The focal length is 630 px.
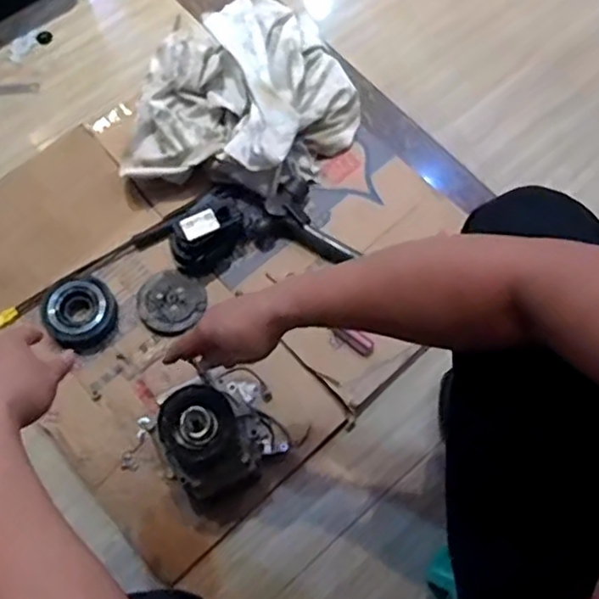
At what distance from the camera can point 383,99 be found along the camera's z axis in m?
1.128

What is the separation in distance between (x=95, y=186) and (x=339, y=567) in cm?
69.2

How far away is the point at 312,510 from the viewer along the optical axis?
34.14 inches

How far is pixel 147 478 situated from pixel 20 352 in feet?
1.404

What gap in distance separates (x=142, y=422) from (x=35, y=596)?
57.4 cm

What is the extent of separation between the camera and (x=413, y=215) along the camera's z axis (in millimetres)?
1033

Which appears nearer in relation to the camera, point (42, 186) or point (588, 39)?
point (42, 186)

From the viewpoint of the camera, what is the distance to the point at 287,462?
0.876 meters

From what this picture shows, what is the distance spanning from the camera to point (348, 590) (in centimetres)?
84.2

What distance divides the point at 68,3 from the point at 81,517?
3.182ft

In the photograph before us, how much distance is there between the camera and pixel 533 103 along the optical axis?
3.539ft

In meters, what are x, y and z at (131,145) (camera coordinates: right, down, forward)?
(-0.272, -0.250, 1.030)

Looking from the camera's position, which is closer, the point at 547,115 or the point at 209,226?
the point at 209,226

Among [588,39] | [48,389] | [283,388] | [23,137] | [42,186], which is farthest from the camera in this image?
[588,39]

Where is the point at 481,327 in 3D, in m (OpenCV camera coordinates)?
(0.138, 0.021, 0.480)

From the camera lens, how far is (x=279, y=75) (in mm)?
1031

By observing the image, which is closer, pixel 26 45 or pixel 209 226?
pixel 209 226

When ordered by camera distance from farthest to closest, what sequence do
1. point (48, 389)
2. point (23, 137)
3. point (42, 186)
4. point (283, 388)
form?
point (23, 137) > point (42, 186) > point (283, 388) > point (48, 389)

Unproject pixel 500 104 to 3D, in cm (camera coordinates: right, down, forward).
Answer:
(34.4, -33.4, 108.7)

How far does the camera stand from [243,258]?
1.000 meters

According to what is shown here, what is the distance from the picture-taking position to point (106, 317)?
3.101ft

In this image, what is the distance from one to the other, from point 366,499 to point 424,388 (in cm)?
17.5

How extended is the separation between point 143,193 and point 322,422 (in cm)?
47.4
